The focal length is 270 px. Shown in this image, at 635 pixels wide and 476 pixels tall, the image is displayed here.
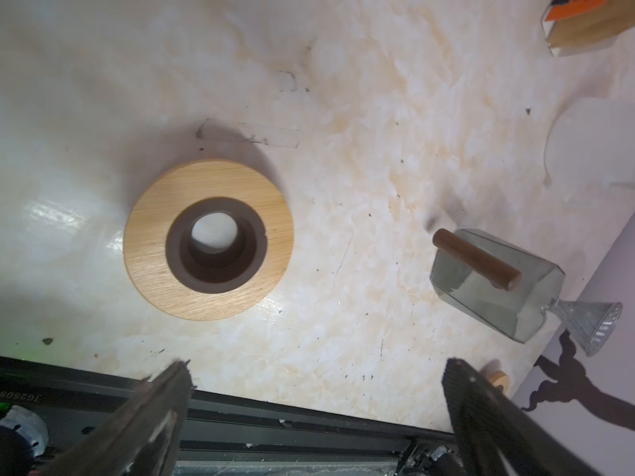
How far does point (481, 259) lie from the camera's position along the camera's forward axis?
24.4cm

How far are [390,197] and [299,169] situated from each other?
10.0 cm

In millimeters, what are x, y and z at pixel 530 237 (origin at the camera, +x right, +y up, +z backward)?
(334, 2, -420)

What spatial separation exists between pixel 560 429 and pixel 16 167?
98.4 centimetres

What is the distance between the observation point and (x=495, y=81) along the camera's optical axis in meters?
0.27

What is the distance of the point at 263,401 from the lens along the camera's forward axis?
269 mm

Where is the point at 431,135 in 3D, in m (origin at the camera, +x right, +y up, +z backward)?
(0.109, 0.093, -0.252)

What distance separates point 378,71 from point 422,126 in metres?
0.07

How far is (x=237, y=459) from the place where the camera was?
0.898ft

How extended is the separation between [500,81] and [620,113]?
16.2 centimetres

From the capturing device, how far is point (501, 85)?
0.28 m

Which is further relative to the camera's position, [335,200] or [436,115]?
[436,115]

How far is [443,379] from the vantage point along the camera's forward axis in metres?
0.10

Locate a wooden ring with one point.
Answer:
[153,246]

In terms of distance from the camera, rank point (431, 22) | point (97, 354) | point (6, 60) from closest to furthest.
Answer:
point (6, 60), point (97, 354), point (431, 22)

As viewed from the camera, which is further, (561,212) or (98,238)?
(561,212)

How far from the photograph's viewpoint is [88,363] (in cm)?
18.1

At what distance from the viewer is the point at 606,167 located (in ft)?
1.03
